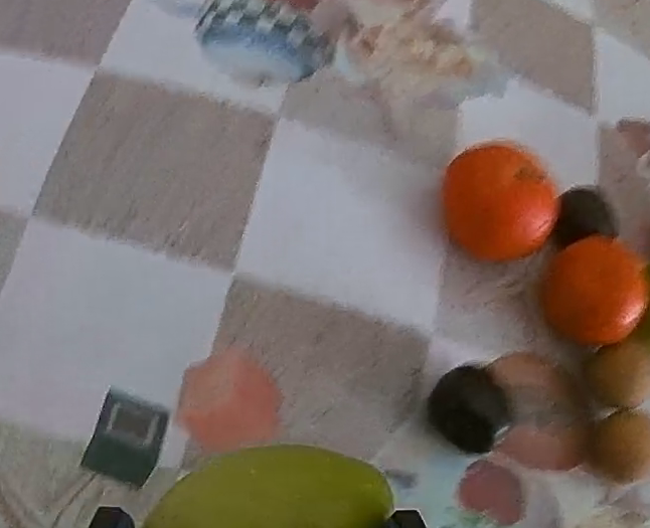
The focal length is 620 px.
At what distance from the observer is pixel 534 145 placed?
0.245 metres

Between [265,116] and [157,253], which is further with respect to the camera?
[265,116]

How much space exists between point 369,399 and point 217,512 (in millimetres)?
87

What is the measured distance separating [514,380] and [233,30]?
0.165m

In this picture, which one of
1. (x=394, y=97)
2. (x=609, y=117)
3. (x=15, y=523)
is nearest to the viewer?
(x=15, y=523)

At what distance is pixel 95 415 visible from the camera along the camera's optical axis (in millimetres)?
166

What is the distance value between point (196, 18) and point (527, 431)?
194 millimetres

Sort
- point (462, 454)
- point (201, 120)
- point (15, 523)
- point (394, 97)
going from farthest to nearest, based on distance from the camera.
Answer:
point (394, 97) → point (201, 120) → point (462, 454) → point (15, 523)

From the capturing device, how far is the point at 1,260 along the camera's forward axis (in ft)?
0.569

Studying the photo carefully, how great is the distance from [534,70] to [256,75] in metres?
0.127

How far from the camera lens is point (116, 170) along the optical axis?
0.635 ft

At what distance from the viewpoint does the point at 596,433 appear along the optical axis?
0.204 metres

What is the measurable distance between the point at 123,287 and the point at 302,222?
0.203 feet

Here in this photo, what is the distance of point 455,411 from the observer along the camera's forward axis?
0.584ft

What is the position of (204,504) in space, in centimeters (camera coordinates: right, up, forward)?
(-2.3, -4.6, 11.1)

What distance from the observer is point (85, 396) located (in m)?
0.167

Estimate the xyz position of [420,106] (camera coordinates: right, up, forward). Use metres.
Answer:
(0.038, 0.062, 0.235)

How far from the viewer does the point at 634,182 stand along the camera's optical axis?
256 millimetres

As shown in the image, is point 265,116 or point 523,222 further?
point 265,116

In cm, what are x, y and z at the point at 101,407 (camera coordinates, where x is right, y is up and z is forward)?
(-6.5, -4.1, 16.8)

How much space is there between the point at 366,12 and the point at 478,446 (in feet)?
0.576

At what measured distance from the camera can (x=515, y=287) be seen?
22.0 cm

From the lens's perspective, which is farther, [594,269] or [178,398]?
[594,269]
